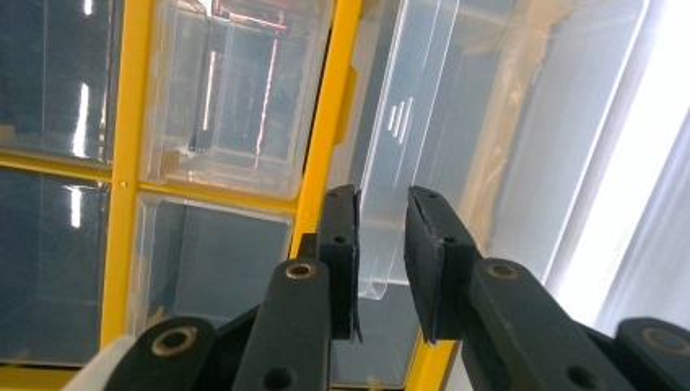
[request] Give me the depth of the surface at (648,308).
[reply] around 5 inches
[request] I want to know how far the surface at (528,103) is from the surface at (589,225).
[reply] around 3 inches
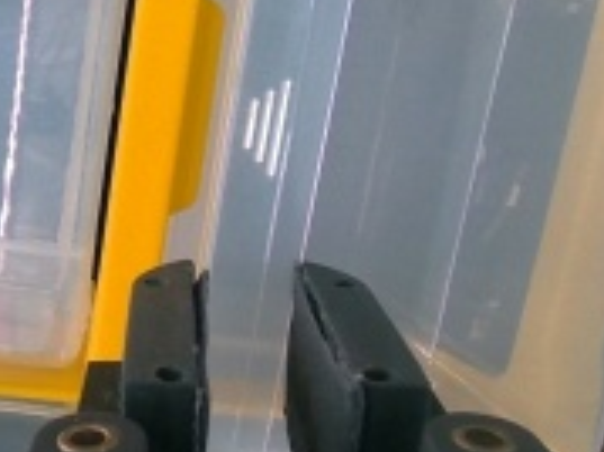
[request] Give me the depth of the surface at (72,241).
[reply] around 6 inches
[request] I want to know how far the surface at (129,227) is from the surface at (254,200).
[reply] around 2 inches
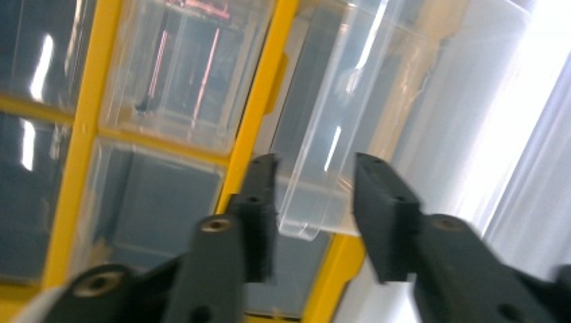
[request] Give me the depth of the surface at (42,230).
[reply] around 8 inches
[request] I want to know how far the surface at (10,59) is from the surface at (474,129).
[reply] around 11 inches
